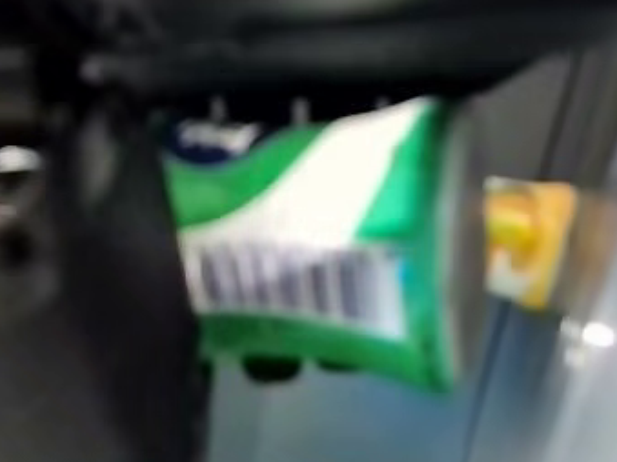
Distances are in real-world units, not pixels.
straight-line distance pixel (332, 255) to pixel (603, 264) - 4 inches
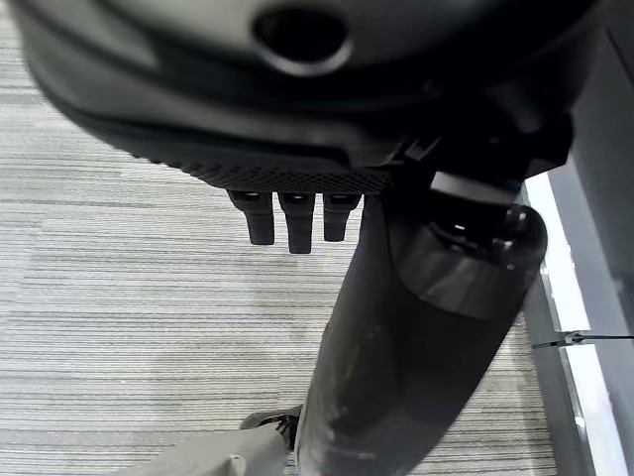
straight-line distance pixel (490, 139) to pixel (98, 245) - 27 inches
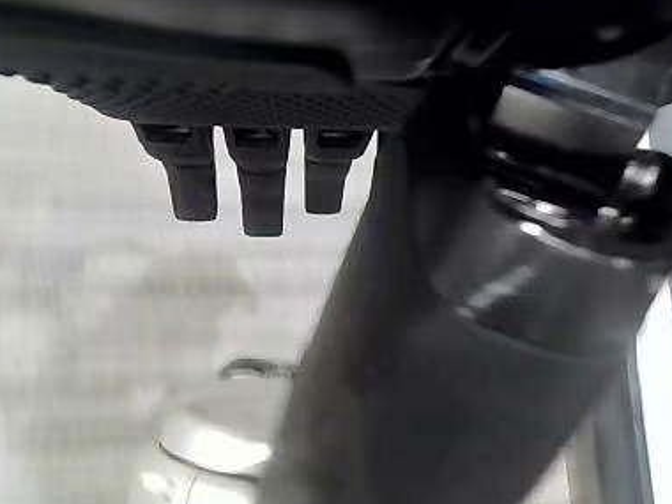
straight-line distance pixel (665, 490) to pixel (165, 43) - 25 inches
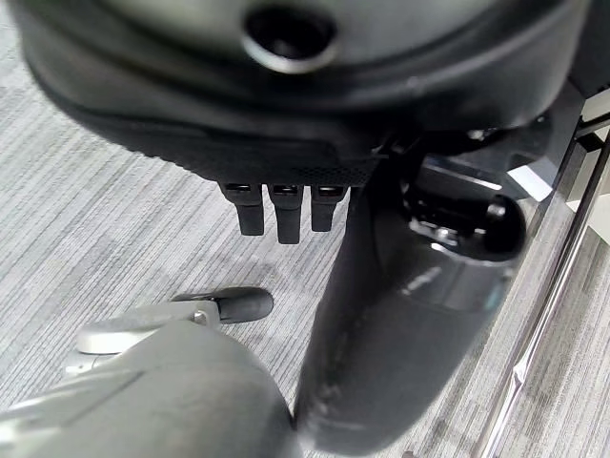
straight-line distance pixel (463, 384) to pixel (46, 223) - 37 inches
